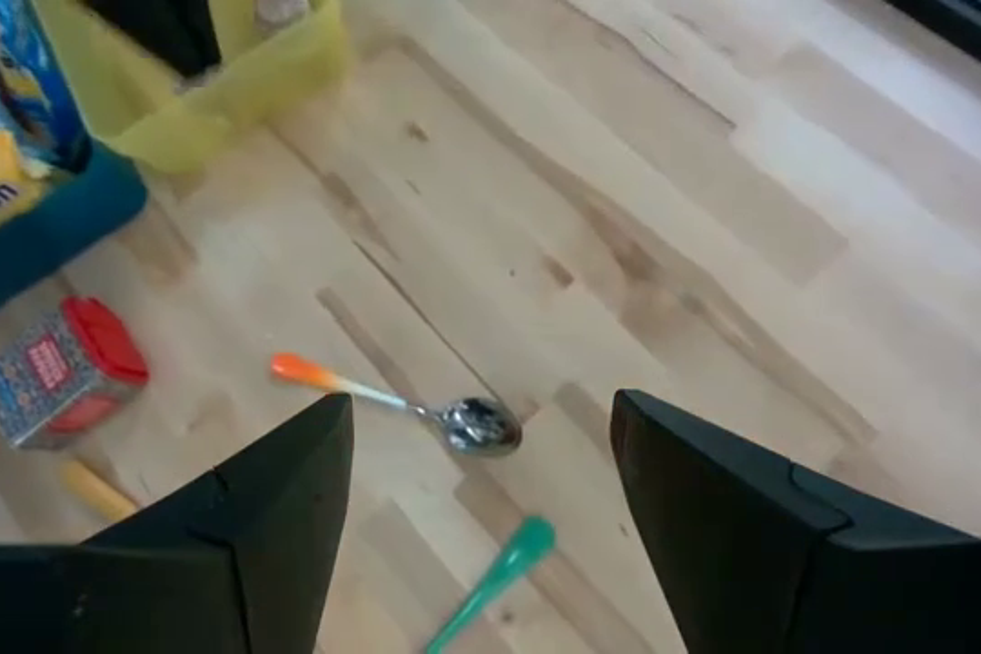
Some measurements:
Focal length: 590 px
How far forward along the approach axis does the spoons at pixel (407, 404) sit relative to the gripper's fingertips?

Around 23.2cm forward.

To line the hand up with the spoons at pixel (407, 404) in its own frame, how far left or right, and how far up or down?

It's 3.0cm left and 12.2cm down.

